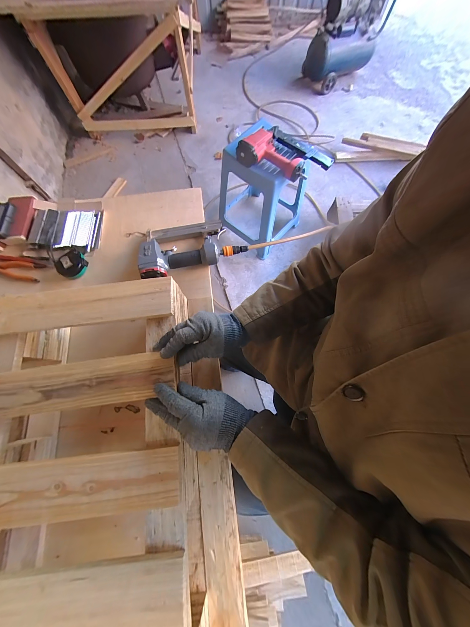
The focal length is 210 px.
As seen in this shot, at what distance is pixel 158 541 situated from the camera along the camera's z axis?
295mm

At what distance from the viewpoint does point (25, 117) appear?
1126mm

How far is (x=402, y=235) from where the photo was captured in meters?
0.189

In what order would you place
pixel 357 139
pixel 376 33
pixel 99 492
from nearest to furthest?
pixel 99 492, pixel 357 139, pixel 376 33

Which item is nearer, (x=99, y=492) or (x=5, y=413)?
(x=99, y=492)

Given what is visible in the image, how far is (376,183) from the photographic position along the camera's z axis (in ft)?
4.415

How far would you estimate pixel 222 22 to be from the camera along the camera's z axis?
1.320 m

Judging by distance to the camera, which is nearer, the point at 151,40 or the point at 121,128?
the point at 151,40

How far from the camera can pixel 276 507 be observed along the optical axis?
0.266 m

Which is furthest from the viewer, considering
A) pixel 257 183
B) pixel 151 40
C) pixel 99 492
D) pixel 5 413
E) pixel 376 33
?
pixel 376 33

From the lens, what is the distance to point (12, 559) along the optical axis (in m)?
0.372

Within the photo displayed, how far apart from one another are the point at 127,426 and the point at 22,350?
24.7 cm

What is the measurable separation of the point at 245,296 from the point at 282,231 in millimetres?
431

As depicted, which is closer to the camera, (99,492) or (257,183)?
(99,492)

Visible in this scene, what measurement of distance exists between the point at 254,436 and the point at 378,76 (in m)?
2.527

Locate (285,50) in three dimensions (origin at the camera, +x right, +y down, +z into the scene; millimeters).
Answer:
(354, -1861, 1480)

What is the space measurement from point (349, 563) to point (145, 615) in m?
0.261

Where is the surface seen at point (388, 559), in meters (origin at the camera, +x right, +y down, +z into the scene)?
(0.147, 0.235, 0.200)

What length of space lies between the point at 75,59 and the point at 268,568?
264.8cm

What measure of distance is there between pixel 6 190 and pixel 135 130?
0.816 meters

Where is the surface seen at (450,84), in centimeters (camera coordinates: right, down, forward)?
(164.9, -175.1, 160.1)

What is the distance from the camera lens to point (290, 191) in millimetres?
1317

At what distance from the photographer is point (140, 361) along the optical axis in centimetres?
35.6
